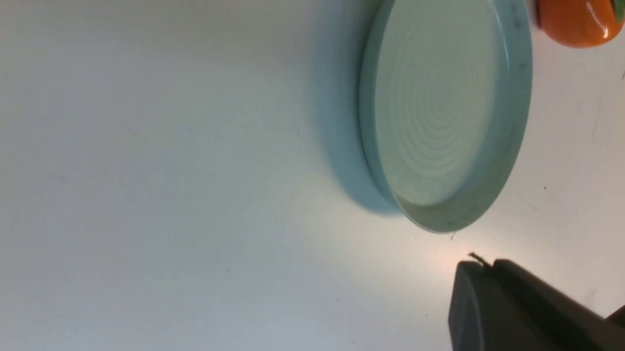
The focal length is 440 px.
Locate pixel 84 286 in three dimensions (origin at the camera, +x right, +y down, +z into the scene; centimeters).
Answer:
(-8.7, 4.0, 16.6)

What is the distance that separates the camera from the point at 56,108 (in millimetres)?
150

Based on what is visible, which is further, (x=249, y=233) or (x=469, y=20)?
(x=469, y=20)

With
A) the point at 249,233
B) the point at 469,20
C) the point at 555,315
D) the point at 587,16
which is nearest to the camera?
the point at 555,315

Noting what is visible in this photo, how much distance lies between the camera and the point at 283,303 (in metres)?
0.236

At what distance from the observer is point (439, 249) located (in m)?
0.334

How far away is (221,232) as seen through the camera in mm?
203

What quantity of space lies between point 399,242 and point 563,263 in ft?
1.114

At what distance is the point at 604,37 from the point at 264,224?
1.044ft

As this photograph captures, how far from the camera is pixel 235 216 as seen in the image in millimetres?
206

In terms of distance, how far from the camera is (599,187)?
57.7 cm

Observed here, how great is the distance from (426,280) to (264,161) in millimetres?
180

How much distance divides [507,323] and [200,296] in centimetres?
14.6

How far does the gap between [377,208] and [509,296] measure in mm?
179

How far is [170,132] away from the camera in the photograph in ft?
0.585

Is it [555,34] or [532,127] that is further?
[532,127]

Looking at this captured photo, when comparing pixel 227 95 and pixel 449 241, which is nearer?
pixel 227 95

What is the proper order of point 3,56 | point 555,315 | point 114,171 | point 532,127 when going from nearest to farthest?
point 555,315, point 3,56, point 114,171, point 532,127

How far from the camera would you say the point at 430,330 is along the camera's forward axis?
0.345 m

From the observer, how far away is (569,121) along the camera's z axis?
1.535ft

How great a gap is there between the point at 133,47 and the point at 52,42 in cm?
2.6

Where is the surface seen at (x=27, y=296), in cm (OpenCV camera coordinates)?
(-10.0, 4.0, 15.4)

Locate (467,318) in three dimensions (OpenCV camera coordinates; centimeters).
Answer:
(3.5, 3.2, 10.3)
